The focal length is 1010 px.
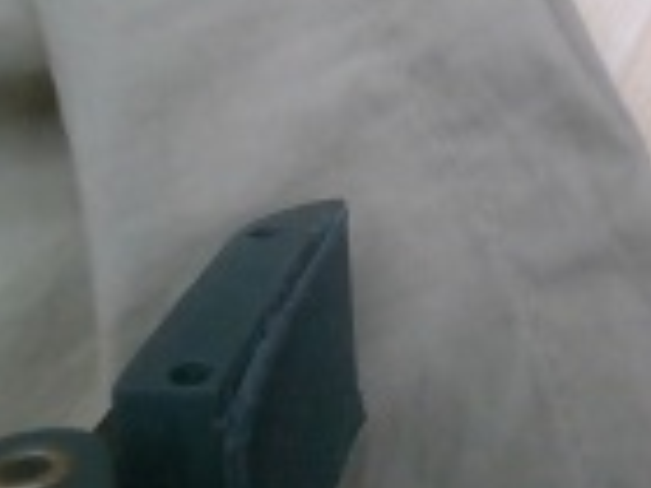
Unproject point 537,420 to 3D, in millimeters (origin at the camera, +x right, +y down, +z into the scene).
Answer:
(22, 18, 102)

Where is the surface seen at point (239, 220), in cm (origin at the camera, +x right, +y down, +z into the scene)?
(-0.9, -0.3, 11.3)

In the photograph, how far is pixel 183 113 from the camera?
0.393ft

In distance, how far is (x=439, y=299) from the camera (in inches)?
4.35

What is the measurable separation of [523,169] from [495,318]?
0.066 ft

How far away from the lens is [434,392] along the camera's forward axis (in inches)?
4.17

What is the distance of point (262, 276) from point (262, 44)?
47mm

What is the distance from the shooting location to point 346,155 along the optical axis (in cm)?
11.8

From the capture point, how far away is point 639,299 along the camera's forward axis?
10.8 cm

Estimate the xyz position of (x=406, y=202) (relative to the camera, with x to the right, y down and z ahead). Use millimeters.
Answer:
(10, -5, 116)

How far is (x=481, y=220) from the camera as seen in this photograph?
0.115m

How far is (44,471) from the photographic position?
7.3 centimetres

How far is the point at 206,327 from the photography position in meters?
0.080

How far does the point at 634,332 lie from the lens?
106 mm

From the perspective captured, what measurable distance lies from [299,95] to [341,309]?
1.45 inches

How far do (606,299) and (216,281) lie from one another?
0.045 meters

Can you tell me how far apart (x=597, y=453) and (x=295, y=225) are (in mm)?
38

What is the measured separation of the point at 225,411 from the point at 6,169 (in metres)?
0.067
